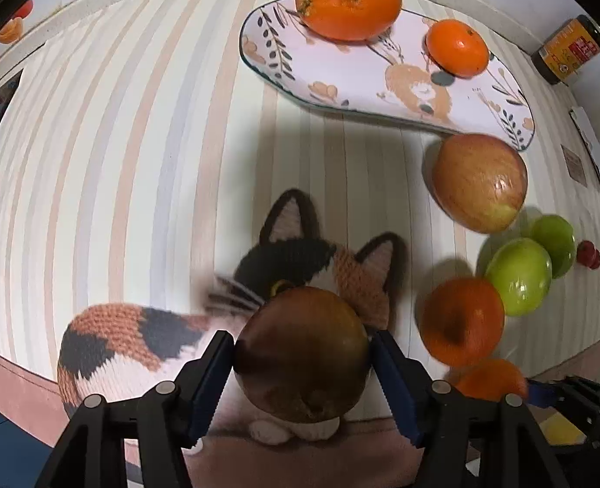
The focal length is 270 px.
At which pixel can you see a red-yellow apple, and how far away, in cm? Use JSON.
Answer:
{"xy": [479, 182], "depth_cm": 12.2}

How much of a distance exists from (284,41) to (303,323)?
0.209 m

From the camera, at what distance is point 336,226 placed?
162mm

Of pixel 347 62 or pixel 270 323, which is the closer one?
pixel 270 323

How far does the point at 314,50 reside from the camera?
0.174m

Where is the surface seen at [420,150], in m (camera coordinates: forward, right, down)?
(0.176, 0.089, -0.071)

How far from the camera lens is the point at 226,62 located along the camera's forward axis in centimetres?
17.4

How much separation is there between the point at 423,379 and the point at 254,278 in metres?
0.109

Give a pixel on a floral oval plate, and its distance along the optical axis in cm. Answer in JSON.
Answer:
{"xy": [341, 82], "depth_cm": 17.1}

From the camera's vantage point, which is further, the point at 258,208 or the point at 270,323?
the point at 258,208

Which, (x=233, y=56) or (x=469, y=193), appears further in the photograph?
(x=233, y=56)

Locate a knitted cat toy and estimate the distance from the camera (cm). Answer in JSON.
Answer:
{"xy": [134, 338], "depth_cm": 14.2}

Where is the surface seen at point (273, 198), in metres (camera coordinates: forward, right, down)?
(0.162, -0.016, -0.028)

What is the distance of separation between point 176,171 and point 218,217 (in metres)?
0.045

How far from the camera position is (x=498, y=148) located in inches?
4.51

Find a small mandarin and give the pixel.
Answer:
(457,47)

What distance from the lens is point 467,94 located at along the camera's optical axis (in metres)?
0.183

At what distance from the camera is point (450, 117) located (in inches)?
6.83

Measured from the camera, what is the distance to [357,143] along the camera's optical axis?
17.2cm

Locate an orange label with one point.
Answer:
(568, 49)

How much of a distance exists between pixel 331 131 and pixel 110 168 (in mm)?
163

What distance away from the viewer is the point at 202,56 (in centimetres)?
17.4

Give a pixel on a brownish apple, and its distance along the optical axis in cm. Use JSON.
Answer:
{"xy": [303, 352], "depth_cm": 9.4}
